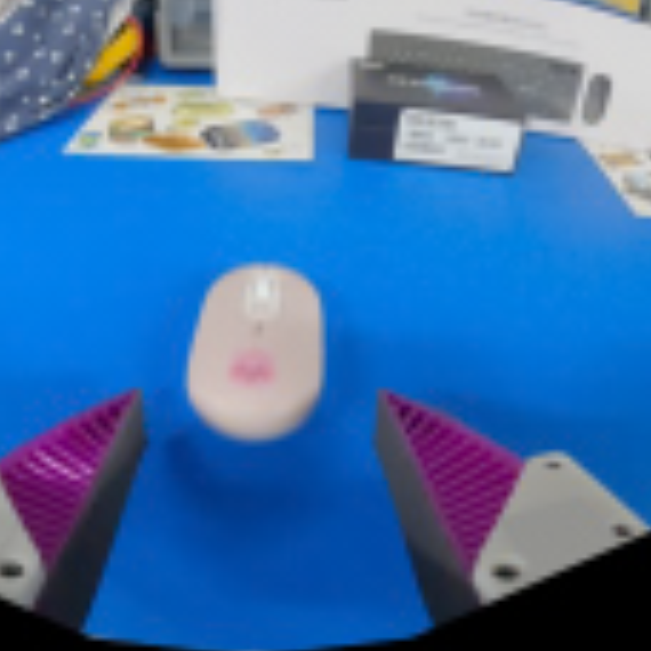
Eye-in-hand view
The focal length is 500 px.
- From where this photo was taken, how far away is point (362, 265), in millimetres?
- 302 millimetres.
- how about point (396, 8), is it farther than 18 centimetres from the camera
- Yes.
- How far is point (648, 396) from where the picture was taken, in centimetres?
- 24.4 centimetres.
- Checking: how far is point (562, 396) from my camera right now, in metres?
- 0.244 metres.
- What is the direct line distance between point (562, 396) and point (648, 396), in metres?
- 0.064 metres.
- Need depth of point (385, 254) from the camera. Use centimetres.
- 31.0 centimetres.
